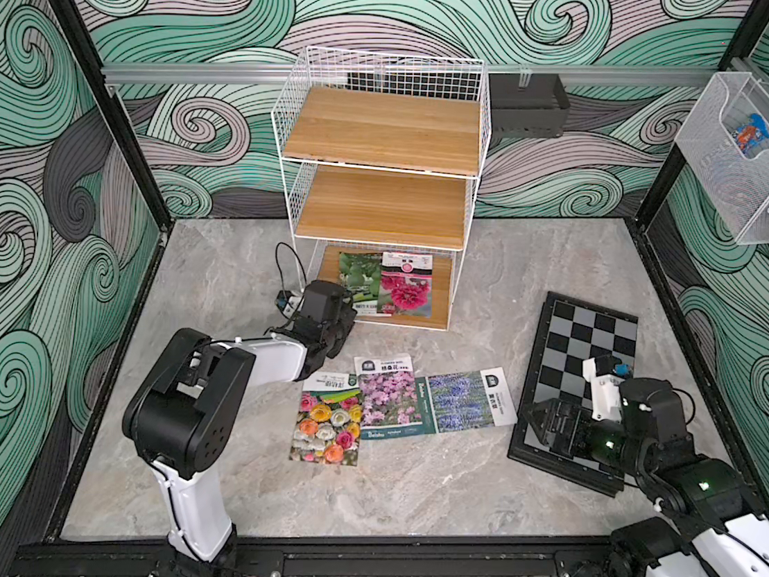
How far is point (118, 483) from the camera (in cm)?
84.6
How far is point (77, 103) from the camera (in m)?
0.94
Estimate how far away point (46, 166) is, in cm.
85.0
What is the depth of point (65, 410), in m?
0.90
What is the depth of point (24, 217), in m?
0.80
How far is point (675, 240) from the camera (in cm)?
115.5
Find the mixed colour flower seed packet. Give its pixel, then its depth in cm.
(326, 431), 89.6 cm
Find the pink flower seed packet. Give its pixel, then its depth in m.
(395, 402), 0.928 m
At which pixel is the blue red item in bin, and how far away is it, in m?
(748, 136), 0.850 m
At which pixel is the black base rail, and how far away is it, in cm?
(528, 571), 76.9 cm
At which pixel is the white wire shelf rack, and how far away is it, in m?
(383, 153), 0.750 m
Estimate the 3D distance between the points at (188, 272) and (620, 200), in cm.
104.7
